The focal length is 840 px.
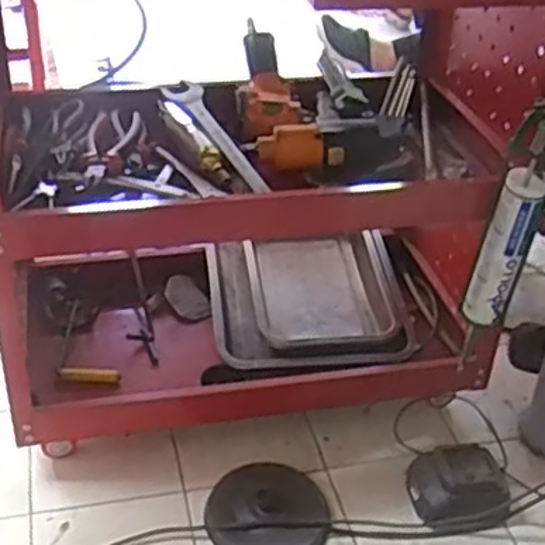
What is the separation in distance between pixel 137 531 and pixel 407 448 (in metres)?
0.386

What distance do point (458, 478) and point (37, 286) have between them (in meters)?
0.663

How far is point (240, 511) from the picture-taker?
106.2 cm

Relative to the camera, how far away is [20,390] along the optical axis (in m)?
1.031

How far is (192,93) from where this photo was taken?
3.743 ft

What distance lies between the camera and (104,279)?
1.294 metres

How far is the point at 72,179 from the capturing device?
1017 millimetres

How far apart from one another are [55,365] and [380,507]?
0.483 meters

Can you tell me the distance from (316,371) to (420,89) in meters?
0.429

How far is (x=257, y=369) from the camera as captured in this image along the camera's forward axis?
113.8 centimetres

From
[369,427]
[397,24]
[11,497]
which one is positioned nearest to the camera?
[11,497]

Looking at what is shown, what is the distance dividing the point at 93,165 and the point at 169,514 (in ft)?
1.481

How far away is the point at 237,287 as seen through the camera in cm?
128.7

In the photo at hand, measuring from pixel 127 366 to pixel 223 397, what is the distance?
0.143 meters

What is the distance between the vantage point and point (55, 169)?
3.344 feet

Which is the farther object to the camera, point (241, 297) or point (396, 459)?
point (241, 297)

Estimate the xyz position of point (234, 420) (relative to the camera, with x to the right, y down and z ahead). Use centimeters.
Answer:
(-5.5, 21.2, 120.2)

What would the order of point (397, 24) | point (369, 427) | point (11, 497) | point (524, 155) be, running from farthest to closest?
point (397, 24) > point (369, 427) > point (11, 497) > point (524, 155)

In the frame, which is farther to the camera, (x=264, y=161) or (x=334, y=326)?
(x=334, y=326)

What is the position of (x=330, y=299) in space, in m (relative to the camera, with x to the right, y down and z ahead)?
(0.088, 0.041, 1.283)

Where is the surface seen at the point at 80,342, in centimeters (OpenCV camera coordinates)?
(-28.0, 10.3, 121.8)

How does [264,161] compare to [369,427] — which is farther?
[369,427]

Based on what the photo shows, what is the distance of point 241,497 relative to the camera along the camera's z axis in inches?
42.02
